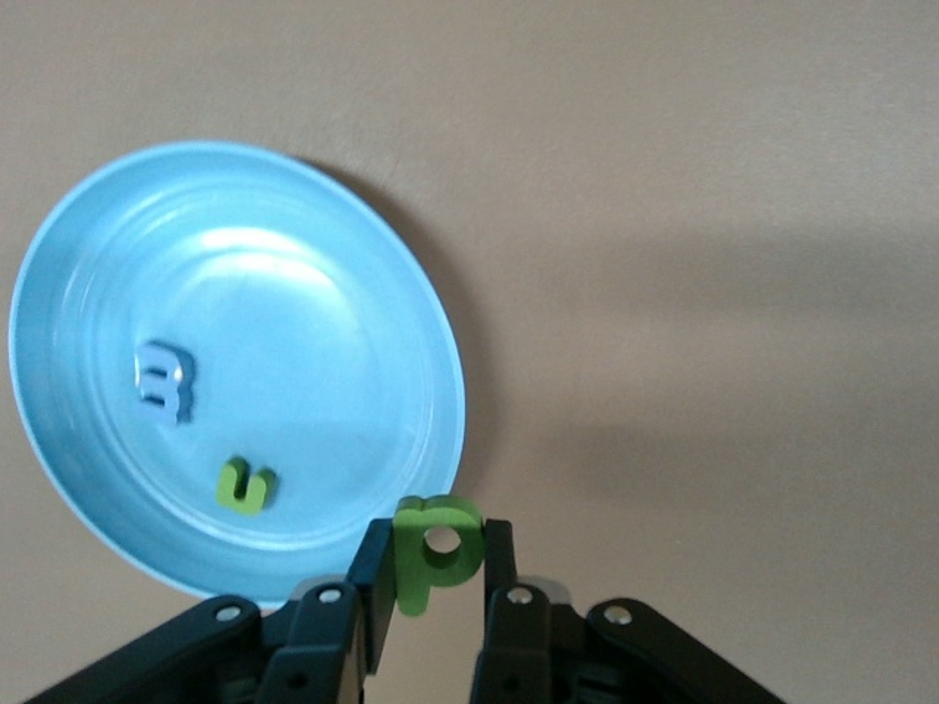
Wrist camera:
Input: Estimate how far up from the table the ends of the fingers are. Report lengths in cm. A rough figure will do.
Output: 9
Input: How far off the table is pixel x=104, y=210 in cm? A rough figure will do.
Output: 2
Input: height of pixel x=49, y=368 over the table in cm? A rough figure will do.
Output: 2
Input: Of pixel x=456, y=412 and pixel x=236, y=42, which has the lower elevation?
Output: pixel x=236, y=42
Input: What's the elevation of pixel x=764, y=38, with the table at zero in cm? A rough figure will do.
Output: 0
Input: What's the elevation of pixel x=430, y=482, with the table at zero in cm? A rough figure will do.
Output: 2
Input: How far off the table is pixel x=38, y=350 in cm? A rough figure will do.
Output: 2
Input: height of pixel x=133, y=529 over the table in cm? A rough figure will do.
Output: 2
